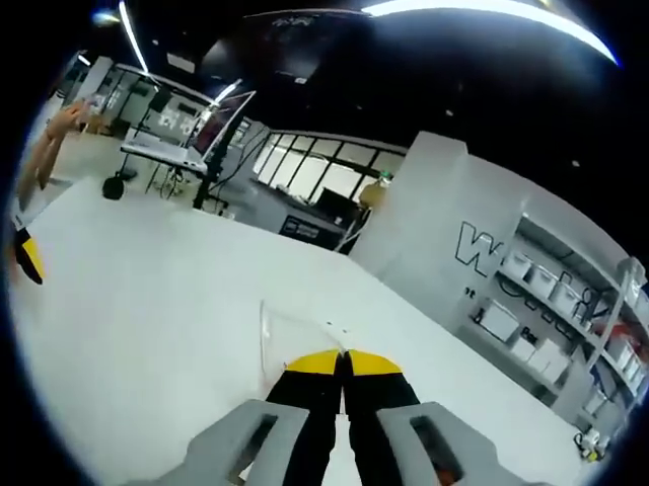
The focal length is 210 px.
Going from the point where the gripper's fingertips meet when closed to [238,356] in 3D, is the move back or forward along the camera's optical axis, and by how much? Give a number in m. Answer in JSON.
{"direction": "forward", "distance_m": 0.076}

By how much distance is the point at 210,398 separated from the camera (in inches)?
5.25

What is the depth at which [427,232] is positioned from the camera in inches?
98.09

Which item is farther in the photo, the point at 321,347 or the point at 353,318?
the point at 353,318

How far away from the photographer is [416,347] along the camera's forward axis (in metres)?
0.480

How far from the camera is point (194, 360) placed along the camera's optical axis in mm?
159

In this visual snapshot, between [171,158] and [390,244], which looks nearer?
[171,158]

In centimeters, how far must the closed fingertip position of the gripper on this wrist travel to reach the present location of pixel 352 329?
30.7

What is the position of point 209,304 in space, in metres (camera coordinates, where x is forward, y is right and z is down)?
(0.251, -0.176, 0.072)

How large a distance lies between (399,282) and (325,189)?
2296 millimetres

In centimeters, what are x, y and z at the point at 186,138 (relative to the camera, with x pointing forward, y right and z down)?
(374.7, -374.8, -283.2)

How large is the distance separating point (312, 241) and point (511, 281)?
2.425 metres

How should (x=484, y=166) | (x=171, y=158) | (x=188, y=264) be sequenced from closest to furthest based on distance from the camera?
(x=188, y=264) < (x=171, y=158) < (x=484, y=166)

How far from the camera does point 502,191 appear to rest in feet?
6.571

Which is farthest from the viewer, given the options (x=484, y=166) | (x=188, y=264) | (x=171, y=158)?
(x=484, y=166)

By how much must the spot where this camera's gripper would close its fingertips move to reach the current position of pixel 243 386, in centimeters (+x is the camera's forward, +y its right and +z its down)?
(4.3, -10.6, 8.1)

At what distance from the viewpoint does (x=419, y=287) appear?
2.459 m

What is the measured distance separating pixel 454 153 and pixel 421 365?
2.876m

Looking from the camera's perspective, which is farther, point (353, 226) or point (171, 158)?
point (353, 226)

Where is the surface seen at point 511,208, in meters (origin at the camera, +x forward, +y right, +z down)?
(1.921, 2.122, -0.536)

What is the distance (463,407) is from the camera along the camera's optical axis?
11.36 inches

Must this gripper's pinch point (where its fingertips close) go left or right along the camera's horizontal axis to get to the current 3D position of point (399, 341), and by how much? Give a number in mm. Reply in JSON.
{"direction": "right", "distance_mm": 137}

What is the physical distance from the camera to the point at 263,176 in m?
5.316

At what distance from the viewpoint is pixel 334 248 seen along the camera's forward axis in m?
2.825

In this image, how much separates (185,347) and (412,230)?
8.835 feet

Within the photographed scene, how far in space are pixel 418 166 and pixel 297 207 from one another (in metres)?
1.720

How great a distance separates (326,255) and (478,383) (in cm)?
73.2
